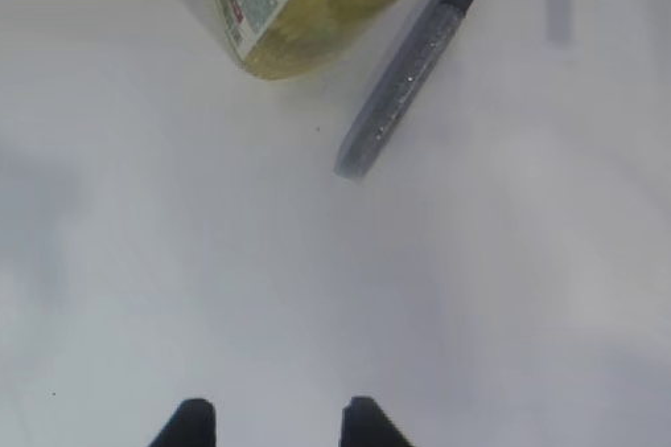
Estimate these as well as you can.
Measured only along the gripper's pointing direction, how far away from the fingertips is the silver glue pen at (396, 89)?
23.0 centimeters
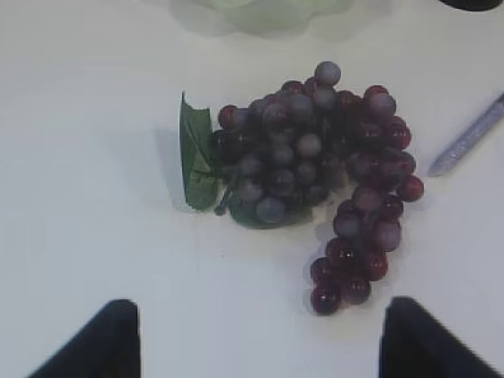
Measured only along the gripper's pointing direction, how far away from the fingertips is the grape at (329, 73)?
33.0 centimeters
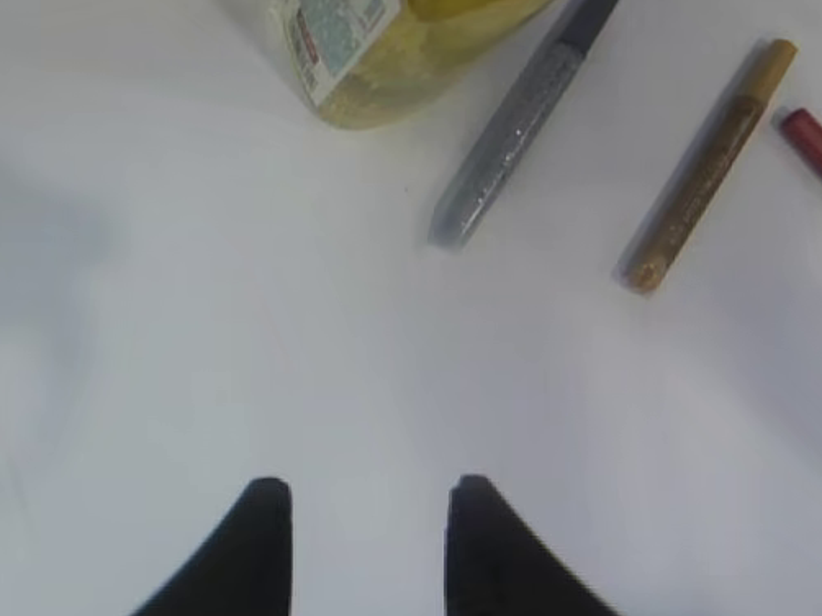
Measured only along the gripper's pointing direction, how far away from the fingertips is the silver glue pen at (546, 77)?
24.4 centimeters
